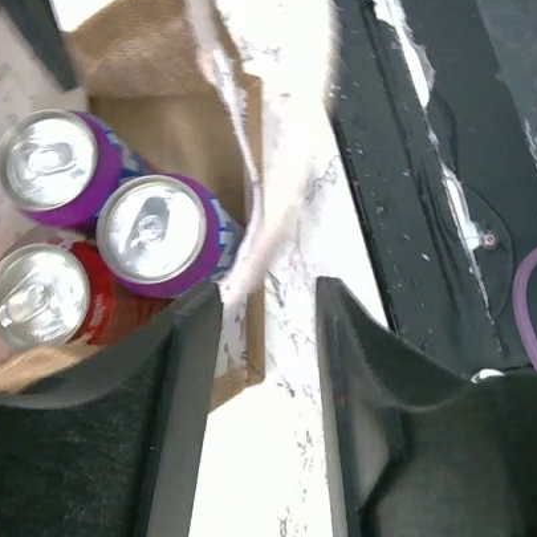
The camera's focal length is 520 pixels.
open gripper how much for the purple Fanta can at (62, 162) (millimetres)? It measures about 61 mm.
